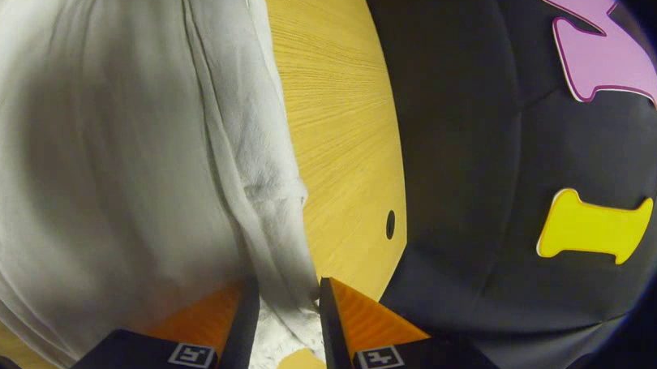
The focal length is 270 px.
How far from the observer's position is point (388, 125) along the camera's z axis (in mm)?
457

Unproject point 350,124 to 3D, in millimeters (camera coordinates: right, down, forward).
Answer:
(29, -84, 316)

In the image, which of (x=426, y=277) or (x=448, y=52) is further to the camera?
(x=426, y=277)

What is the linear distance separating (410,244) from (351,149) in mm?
414

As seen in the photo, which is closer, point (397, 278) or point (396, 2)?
point (396, 2)

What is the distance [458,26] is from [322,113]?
334 mm

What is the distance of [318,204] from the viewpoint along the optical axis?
0.26 meters

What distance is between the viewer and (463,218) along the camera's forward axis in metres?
0.50

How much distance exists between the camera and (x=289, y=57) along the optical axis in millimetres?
221

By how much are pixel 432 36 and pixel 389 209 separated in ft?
1.22

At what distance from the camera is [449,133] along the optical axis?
0.45m

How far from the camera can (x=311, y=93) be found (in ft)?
0.82

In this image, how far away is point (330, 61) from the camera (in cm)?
28.1

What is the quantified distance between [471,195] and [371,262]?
261mm

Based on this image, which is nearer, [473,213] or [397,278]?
[473,213]

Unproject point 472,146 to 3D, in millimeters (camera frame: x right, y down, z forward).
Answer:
(273, -75, 430)

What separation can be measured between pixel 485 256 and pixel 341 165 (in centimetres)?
45.5

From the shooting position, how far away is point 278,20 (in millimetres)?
205

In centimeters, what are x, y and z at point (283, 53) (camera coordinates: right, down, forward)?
(-3.9, -14.0, 21.3)

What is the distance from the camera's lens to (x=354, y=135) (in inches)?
12.71

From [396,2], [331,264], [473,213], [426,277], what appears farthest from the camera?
[426,277]

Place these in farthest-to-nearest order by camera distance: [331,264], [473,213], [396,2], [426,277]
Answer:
1. [426,277]
2. [473,213]
3. [396,2]
4. [331,264]

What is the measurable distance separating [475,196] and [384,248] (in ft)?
0.73
